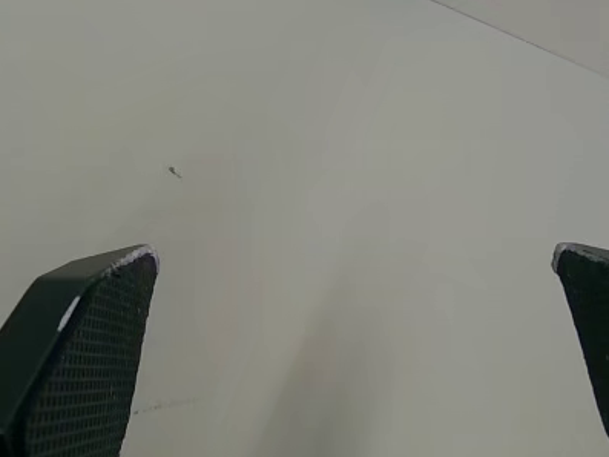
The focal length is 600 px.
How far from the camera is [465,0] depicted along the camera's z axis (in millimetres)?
331

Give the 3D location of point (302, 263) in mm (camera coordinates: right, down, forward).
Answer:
(0, 11, 197)

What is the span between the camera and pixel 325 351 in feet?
0.587

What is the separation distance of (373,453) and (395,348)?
0.109 feet

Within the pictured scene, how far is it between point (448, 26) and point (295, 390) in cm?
22.0

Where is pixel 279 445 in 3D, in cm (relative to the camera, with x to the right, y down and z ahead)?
(-0.6, 5.6, 15.8)

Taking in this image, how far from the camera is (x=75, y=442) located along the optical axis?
69 mm

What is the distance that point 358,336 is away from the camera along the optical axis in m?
0.185

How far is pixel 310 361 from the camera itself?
0.577 feet

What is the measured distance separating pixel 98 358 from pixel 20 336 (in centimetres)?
1.2

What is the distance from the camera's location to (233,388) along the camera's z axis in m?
0.164

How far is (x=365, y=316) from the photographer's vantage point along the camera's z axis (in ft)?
0.622

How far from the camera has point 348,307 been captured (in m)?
0.190

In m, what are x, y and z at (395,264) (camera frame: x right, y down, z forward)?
(0.031, 0.012, 0.204)

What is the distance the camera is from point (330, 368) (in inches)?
6.94
